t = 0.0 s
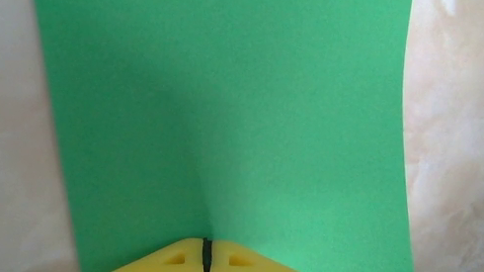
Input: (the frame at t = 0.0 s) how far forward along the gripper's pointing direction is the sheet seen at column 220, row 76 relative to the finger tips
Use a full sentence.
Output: The remaining forward travel before the fingers are even with the sheet seen at column 220, row 76 is 1 centimeter.
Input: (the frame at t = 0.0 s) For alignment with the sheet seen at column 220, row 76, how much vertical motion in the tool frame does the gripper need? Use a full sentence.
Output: On the wrist cam picture, the sheet seen at column 220, row 76 is away from where the fingers aim, vertically, by 4 centimeters up.
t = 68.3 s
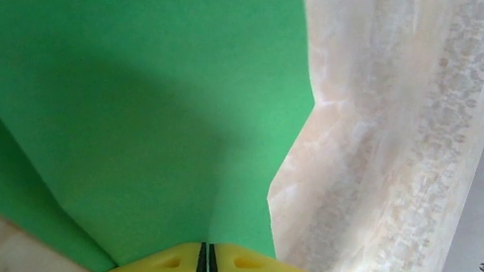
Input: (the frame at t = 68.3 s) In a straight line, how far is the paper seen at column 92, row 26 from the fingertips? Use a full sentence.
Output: Measured at the fingertips, my distance to the paper seen at column 92, row 26 is 6 centimeters.
